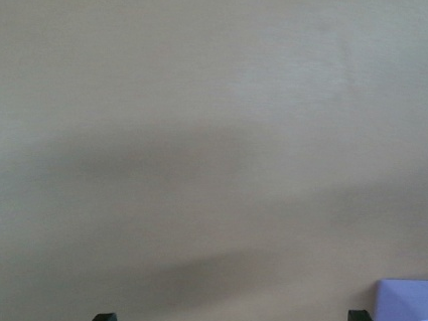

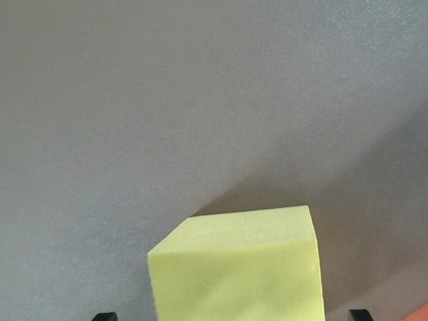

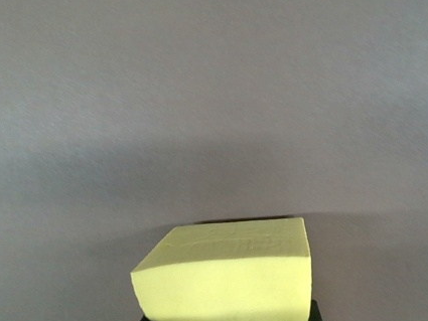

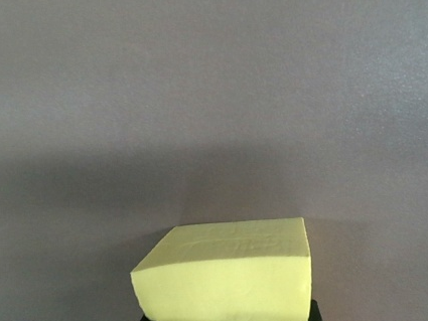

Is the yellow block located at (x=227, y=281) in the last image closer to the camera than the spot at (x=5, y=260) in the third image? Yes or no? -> Yes
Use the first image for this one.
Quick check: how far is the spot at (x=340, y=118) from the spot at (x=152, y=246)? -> 15.2 centimeters
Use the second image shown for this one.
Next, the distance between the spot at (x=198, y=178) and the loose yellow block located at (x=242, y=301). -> 7.7 centimeters
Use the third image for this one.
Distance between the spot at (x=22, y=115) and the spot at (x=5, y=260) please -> 8.1 centimeters
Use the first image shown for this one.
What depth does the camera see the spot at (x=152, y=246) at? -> 26.6 centimeters
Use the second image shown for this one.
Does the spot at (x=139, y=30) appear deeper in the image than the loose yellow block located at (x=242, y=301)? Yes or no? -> Yes
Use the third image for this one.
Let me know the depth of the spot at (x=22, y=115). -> 21.7 centimeters
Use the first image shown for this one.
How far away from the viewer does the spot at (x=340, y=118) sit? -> 25.3 centimeters
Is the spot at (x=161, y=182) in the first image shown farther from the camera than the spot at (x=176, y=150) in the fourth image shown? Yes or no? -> Yes
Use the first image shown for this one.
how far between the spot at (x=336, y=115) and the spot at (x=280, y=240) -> 9.4 centimeters
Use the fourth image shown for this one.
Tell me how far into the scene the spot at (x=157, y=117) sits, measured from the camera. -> 19.1 centimeters
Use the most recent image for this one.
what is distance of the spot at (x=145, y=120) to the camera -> 19.3 centimeters
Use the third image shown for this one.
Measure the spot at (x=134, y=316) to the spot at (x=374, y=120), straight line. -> 16.3 centimeters
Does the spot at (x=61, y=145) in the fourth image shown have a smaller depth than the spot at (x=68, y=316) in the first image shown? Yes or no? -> Yes
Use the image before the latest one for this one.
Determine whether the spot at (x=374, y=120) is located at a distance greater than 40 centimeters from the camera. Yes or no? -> No
